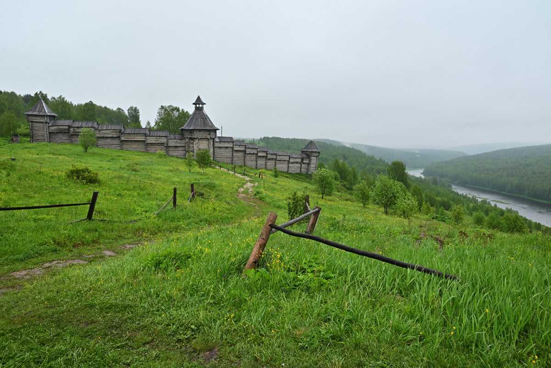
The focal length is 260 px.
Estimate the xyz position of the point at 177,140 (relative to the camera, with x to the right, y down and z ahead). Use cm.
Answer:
(-1937, -849, 5044)

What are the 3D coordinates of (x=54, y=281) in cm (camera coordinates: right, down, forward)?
(-465, 205, 540)

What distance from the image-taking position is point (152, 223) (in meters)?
11.7

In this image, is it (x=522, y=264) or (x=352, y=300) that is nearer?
(x=352, y=300)

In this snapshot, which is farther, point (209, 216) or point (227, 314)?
point (209, 216)

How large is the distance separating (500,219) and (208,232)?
226 ft

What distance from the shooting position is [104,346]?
3373 mm

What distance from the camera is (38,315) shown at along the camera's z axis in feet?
13.1

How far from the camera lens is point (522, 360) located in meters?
2.84

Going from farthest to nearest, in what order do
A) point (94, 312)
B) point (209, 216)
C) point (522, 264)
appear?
point (209, 216) → point (522, 264) → point (94, 312)

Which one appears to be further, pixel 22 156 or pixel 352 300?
pixel 22 156

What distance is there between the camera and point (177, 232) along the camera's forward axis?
11328 millimetres

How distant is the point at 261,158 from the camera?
57.9 metres

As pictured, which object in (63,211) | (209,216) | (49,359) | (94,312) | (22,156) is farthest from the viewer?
(22,156)

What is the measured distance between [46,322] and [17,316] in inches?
26.8

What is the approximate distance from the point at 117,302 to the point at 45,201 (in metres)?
11.2

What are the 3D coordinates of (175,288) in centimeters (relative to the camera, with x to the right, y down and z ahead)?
(-182, 191, 467)

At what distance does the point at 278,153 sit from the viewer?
200ft

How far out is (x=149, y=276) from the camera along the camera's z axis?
5168 millimetres

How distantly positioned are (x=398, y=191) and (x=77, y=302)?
31.7 m

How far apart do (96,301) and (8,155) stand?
1241 inches

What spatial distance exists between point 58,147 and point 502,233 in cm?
5248

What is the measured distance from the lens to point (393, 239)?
27.7 feet
